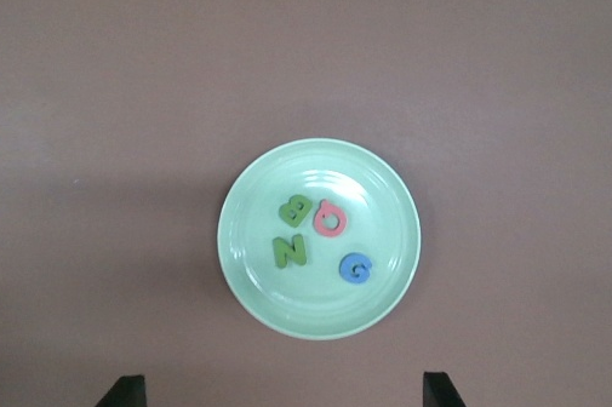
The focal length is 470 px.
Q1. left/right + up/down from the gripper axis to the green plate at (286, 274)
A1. Left by 1.6 centimeters and down by 4.2 centimeters

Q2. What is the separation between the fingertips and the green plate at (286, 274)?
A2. About 31.7 centimeters

